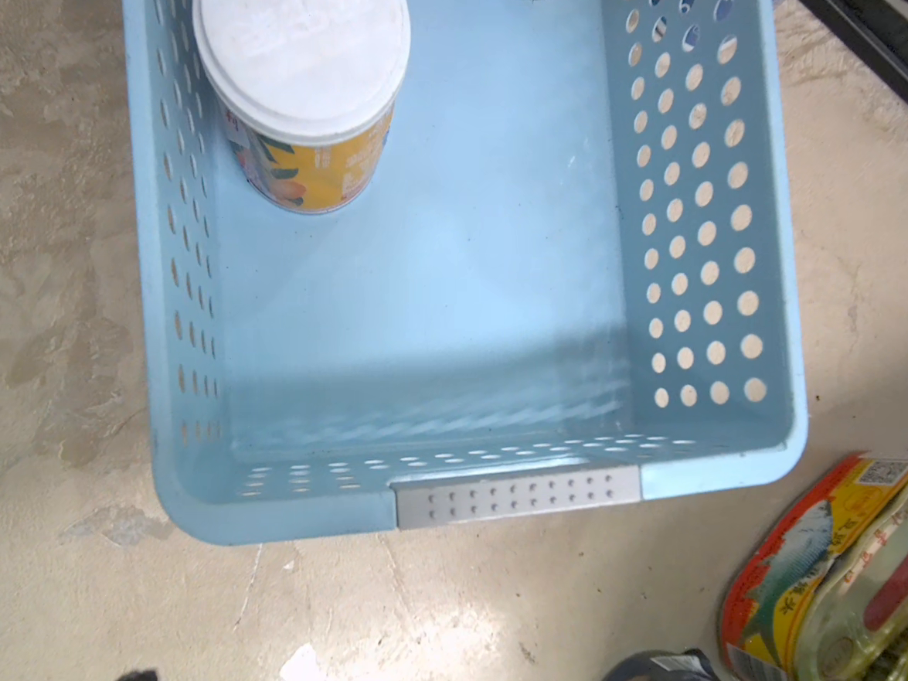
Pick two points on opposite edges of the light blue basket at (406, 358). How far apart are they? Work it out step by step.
Real size: about 21.4 cm
Edge pixels: (140, 253), (788, 210)
Apparent size = sqrt((788 - 140)^2 + (253 - 210)^2) = 649 px
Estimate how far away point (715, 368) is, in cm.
20.9
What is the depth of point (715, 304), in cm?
21.0
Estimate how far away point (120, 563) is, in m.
0.211
